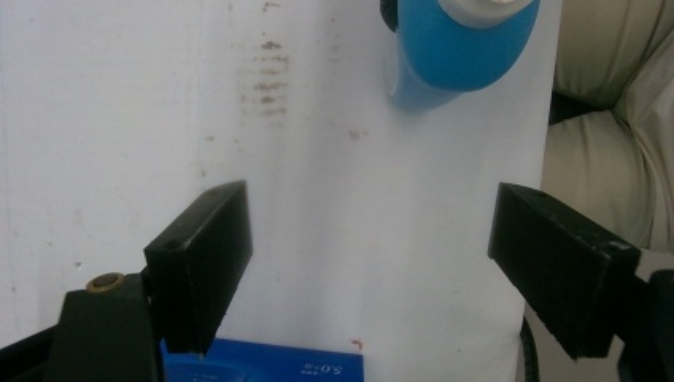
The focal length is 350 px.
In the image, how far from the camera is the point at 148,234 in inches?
12.25

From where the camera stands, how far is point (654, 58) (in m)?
0.391

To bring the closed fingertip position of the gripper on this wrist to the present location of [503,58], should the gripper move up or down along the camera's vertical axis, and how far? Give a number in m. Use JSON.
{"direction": "up", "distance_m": 0.057}

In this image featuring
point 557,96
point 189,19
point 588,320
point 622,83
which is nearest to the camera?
point 588,320

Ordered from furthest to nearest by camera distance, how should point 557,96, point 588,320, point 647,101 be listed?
point 557,96 > point 647,101 > point 588,320

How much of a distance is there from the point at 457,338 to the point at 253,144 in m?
0.249

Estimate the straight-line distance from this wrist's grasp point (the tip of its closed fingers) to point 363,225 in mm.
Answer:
191

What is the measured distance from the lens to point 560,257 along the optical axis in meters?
0.077

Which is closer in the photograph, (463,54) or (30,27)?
(463,54)

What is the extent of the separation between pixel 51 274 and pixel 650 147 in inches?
25.16

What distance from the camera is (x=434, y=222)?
0.300 metres

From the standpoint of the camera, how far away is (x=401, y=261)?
0.304 meters

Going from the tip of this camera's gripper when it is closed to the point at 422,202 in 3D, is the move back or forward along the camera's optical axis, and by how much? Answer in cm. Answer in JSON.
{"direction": "forward", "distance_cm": 18.5}

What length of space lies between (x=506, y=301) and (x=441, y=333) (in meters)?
0.064

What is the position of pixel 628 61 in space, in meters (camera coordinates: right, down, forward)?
(0.347, -0.155, 0.408)

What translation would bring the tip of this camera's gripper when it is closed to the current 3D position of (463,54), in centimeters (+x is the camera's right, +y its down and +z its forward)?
(3.7, -5.8, 1.4)

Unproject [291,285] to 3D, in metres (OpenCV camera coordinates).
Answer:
(-0.041, 0.084, 0.310)

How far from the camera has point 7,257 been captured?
31.9 cm

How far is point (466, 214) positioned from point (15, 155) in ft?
1.334

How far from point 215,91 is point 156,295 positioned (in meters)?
0.261

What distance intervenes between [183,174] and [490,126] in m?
0.269

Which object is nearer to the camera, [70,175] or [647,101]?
[70,175]

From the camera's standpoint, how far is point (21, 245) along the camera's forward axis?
31.8 cm

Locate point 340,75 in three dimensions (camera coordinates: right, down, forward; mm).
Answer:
(3, -98, 292)

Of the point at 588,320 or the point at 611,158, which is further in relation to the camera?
the point at 611,158

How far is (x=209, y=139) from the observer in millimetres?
301

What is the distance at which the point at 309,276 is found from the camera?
0.308 meters
